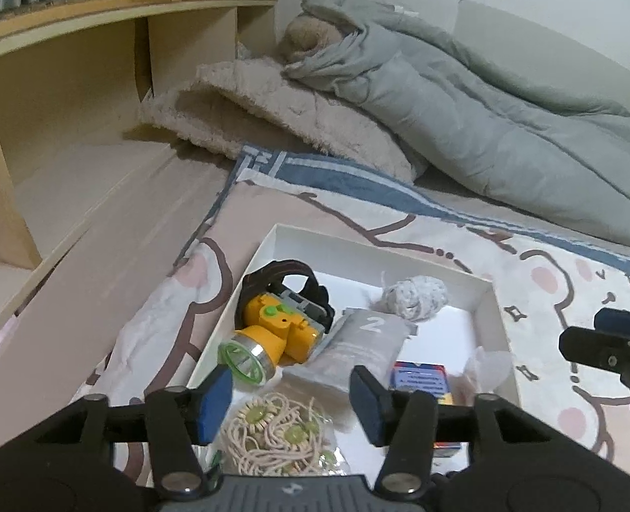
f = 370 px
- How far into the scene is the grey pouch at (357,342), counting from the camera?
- about 0.319 m
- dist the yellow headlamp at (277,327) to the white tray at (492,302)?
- about 0.253 m
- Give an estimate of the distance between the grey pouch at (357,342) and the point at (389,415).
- about 0.227 m
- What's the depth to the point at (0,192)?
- about 0.285 m
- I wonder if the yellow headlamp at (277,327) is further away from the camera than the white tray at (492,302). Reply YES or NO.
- NO
